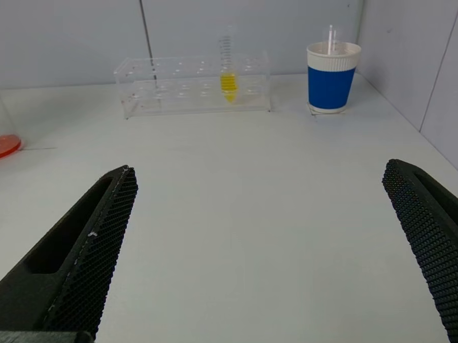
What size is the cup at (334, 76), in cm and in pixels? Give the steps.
Actual span ≈ 10.1 cm
Opposite edges: (334, 45), (334, 112)
Span in pixels = 112 − 45 = 67 px
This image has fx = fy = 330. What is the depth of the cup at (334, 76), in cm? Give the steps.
Distance from the camera = focal length × actual span ÷ span in pixels = 330 × 10.1 ÷ 67 = 49.7 cm
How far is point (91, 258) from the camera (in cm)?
8.9
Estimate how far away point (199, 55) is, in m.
0.652
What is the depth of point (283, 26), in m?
0.620
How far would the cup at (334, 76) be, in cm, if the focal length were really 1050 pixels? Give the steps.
Distance from the camera = focal length × actual span ÷ span in pixels = 1050 × 10.1 ÷ 67 = 158.3 cm
